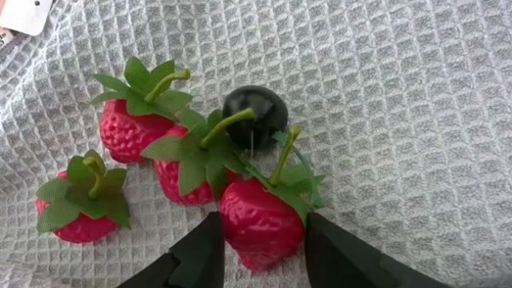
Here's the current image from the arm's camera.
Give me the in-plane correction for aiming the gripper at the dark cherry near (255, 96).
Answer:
3 millimeters left and 42 millimeters up to line up with the dark cherry near (255, 96).
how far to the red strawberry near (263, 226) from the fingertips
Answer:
About 15 millimeters straight-line.
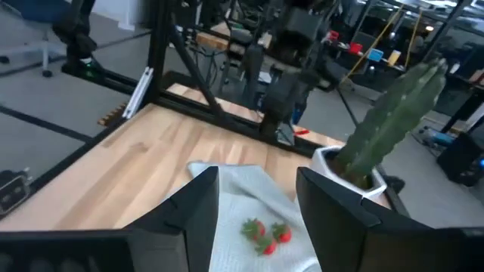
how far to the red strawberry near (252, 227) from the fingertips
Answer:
About 358 millimeters straight-line.
